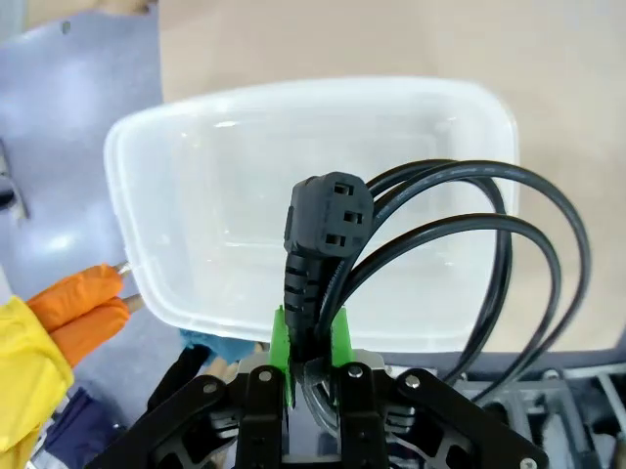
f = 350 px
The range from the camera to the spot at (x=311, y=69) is 32.0 centimetres.
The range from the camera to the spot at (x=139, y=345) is 200.1 centimetres.
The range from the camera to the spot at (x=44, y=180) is 167.4 centimetres.
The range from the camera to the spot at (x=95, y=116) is 142.5 centimetres.
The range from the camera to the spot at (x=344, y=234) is 11.1 centimetres.
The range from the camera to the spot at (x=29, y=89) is 143.1 centimetres.
